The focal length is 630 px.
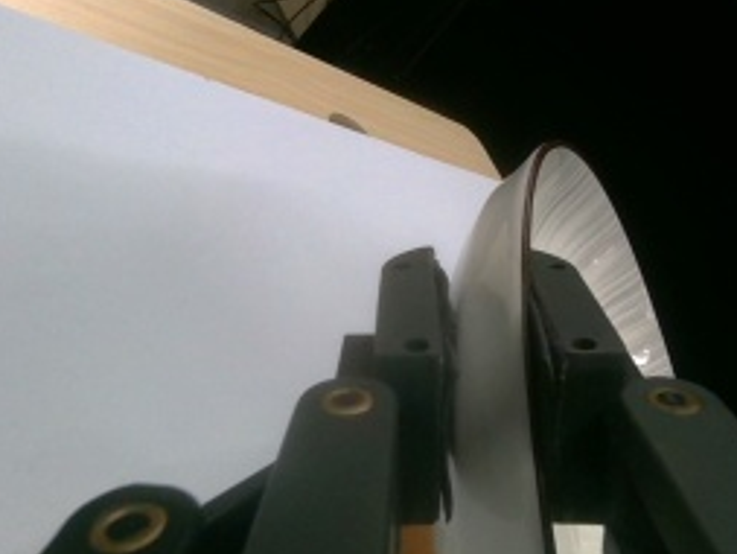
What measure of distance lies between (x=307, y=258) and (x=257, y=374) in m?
0.08

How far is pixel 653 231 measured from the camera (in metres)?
1.27

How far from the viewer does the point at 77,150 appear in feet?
0.81

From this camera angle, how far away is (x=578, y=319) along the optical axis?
0.266 ft

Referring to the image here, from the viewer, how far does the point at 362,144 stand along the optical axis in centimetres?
42.4

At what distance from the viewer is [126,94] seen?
0.28 m

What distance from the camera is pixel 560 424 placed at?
7.4cm

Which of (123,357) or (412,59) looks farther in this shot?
(412,59)

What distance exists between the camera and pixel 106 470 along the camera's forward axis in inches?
7.49

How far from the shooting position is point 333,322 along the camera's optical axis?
0.30 meters

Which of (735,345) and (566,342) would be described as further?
(735,345)

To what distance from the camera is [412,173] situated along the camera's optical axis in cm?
45.6

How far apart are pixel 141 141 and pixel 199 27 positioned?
0.17 meters

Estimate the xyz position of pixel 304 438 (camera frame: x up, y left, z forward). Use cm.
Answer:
(-1.6, 0.6, 6.5)

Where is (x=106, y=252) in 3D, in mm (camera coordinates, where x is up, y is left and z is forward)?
(9, 93, 230)

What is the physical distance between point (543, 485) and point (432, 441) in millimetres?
14

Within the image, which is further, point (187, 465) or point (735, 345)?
point (735, 345)

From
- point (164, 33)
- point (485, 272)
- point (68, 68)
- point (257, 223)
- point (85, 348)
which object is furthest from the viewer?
point (164, 33)

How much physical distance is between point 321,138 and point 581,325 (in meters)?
0.32

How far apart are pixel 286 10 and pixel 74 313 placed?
2.07 meters

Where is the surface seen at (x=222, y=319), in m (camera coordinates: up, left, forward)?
(-0.016, 0.057, 0.253)

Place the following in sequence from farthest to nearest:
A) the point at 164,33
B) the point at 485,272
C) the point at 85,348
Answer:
the point at 164,33
the point at 85,348
the point at 485,272

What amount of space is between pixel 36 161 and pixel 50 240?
1.31 inches
